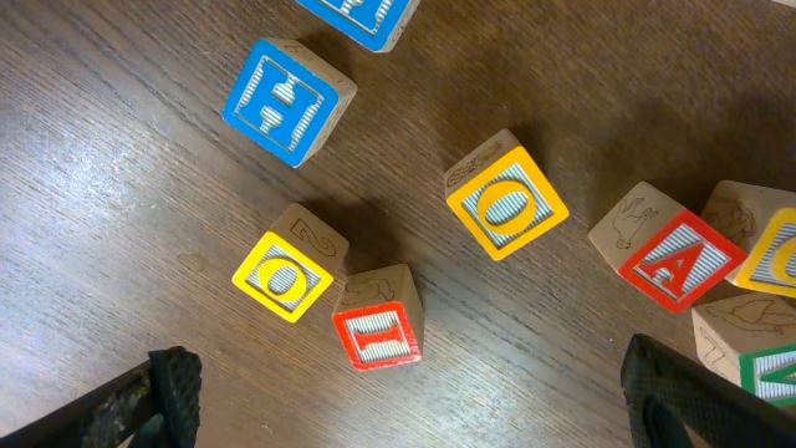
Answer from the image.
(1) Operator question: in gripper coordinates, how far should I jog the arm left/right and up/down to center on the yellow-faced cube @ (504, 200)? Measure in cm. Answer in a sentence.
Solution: The sideways and vertical offset from the gripper's axis to the yellow-faced cube @ (504, 200) is 3.5 centimetres to the right and 2.1 centimetres up.
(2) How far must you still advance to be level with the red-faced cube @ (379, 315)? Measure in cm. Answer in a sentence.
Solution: Along the gripper's pointing direction, the red-faced cube @ (379, 315) lies ahead of the fingertips by 5.4 centimetres.
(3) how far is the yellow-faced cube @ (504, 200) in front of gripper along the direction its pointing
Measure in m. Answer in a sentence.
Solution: Projected onto the approach axis, the distance from the fingertips to the yellow-faced cube @ (504, 200) comes to 0.052 metres.
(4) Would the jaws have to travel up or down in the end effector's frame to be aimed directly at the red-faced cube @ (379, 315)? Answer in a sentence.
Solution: In the gripper frame, the vertical direction toward the red-faced cube @ (379, 315) is down.
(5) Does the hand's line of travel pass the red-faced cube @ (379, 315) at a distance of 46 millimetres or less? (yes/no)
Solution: Yes
